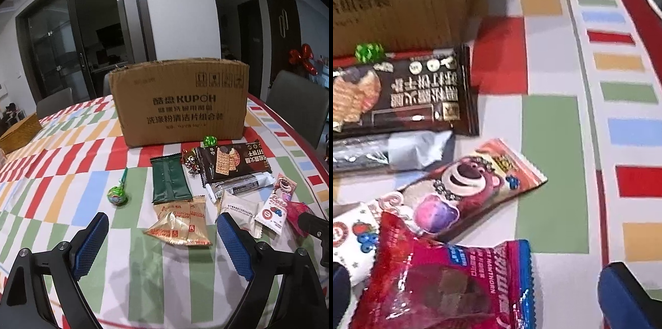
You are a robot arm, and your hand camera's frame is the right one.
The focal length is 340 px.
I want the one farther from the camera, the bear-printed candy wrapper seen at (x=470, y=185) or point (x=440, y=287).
The bear-printed candy wrapper seen at (x=470, y=185), by depth.
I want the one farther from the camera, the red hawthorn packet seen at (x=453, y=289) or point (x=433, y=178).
Point (x=433, y=178), by depth.
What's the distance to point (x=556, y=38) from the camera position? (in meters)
0.273 meters from the camera.
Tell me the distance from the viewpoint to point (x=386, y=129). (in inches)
The camera is 8.0 inches from point (x=386, y=129).
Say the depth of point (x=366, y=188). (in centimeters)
19.1 centimeters from the camera.
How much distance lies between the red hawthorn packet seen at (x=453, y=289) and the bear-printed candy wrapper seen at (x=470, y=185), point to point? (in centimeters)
It comes to 6.1 centimeters.
